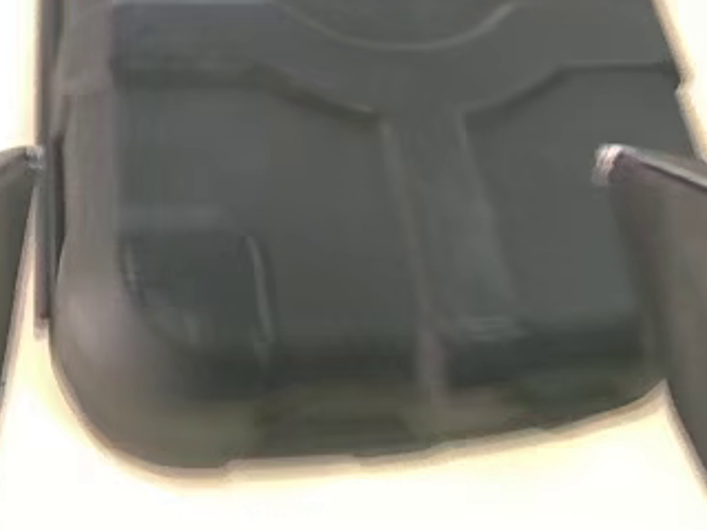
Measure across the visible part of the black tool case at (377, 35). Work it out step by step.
Real span ~ 13.9 cm
Opposite edges: (43, 35), (661, 35)
Apparent span = 661 - 43 = 618 px
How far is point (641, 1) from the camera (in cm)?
20.1
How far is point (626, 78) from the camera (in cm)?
18.3
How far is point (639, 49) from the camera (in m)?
0.19
